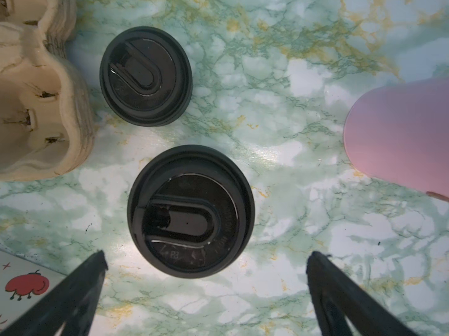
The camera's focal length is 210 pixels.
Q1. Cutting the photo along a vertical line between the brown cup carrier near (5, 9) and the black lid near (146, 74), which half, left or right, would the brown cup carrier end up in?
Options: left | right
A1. left

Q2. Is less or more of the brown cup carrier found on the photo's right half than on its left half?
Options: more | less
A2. less

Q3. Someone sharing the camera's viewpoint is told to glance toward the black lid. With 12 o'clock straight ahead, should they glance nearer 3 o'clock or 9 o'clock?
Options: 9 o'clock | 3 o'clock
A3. 9 o'clock

